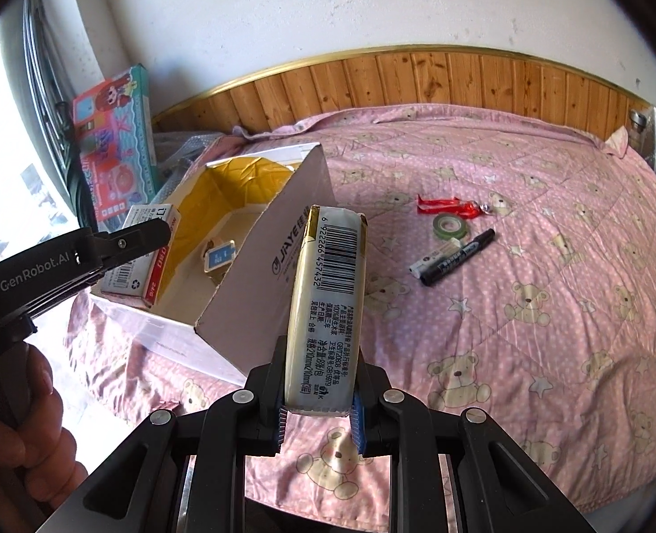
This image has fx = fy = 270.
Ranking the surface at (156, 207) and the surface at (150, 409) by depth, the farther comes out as the surface at (150, 409).
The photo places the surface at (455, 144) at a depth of 536 mm.
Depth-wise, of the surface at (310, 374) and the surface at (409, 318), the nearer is the surface at (310, 374).
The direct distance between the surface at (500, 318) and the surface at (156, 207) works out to 326 mm.
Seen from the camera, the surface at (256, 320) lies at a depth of 236 mm.
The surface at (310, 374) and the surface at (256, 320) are 166 mm apart.
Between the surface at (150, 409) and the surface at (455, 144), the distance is 739 mm.
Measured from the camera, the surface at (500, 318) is 248 mm away.
